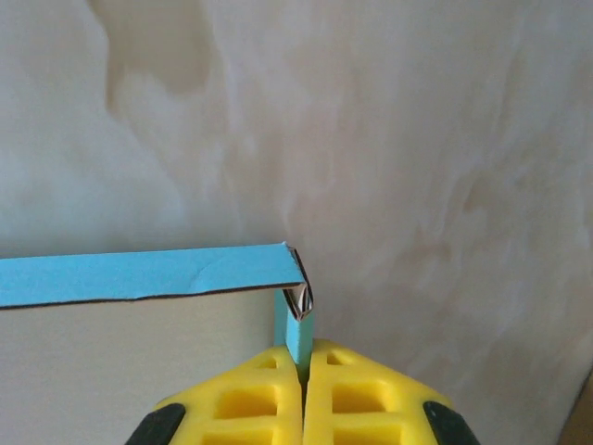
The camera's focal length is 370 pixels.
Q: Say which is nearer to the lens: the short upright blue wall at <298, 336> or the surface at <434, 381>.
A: The short upright blue wall at <298, 336>
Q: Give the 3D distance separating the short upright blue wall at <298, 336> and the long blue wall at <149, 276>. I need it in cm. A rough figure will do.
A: 4 centimetres
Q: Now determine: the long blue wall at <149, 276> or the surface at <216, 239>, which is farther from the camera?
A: The surface at <216, 239>
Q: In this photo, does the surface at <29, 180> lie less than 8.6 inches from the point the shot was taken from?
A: Yes
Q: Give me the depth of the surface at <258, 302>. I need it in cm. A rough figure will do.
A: 11 centimetres
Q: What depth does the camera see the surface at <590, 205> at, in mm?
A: 137 millimetres
